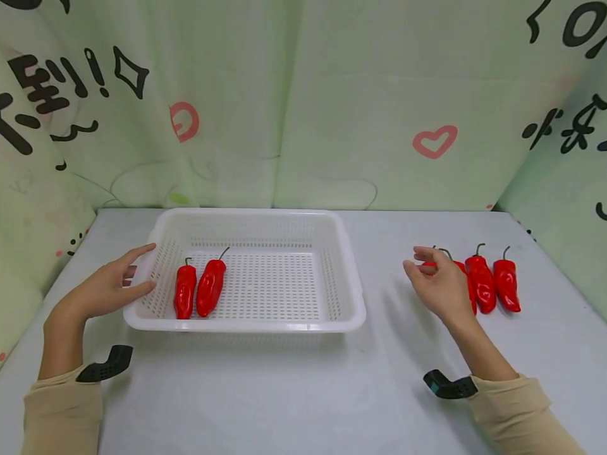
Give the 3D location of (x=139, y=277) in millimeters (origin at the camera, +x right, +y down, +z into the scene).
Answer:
(-260, 89, 461)

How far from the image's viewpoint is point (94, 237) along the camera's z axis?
0.628 meters

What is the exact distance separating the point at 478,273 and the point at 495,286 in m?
0.037

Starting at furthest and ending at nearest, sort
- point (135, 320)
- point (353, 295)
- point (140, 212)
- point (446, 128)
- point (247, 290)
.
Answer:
point (140, 212) → point (446, 128) → point (247, 290) → point (353, 295) → point (135, 320)

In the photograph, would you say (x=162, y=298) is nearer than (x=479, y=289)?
Yes

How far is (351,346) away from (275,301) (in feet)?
0.495

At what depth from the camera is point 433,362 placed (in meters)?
0.519

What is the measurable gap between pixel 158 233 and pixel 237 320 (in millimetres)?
222

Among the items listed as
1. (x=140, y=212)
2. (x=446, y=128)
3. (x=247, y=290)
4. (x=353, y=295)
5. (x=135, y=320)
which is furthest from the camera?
(x=140, y=212)

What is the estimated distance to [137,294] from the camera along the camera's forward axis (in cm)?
41.8

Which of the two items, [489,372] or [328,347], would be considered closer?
[489,372]

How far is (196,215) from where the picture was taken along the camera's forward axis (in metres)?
0.591

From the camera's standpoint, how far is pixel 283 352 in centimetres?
49.8

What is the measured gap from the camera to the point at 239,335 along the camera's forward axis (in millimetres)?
501

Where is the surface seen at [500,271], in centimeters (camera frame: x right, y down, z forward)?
(37.5, 9.5, 64.5)

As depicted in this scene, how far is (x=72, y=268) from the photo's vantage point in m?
0.575

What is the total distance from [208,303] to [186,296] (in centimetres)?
4.2

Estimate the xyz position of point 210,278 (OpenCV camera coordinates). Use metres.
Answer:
(-0.168, 0.103, 0.542)

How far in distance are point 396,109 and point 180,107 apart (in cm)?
41.3

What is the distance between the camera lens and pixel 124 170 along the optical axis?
0.650 metres

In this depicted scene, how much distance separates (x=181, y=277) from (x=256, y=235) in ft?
0.577

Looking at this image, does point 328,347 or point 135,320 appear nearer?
point 135,320

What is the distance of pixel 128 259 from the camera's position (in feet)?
1.442
